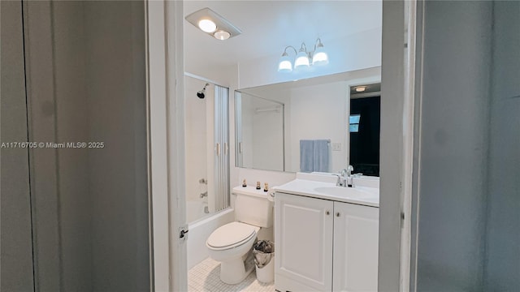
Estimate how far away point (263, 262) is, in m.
1.813
